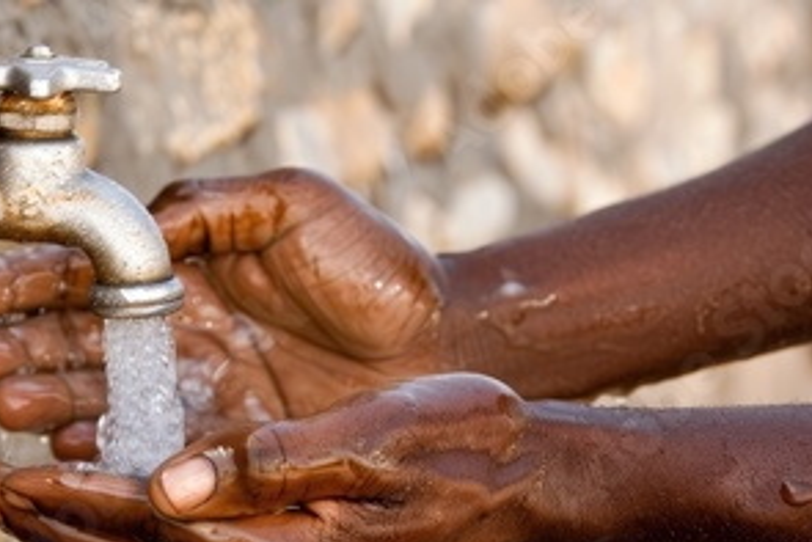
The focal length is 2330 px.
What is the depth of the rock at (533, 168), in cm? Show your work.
Endpoints: (505, 113), (566, 215)
True size ≈ 18.0 cm
Apparent size = √((566 − 505)² + (215 − 113)²) = 119 px
Depth = focal length × true size / apparent size = 2330 × 18.0 / 119 = 352.4 cm
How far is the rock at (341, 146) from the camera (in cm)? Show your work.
Endpoints: (274, 138), (394, 138)
True size ≈ 16.6 cm
Apparent size = 394 − 274 = 120 px
Depth = focal length × true size / apparent size = 2330 × 16.6 / 120 = 322.3 cm
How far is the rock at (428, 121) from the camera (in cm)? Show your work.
Endpoints: (439, 84), (421, 159)
True size ≈ 11.2 cm
Apparent size = √((439 − 421)² + (159 − 84)²) = 77 px
Depth = focal length × true size / apparent size = 2330 × 11.2 / 77 = 338.9 cm
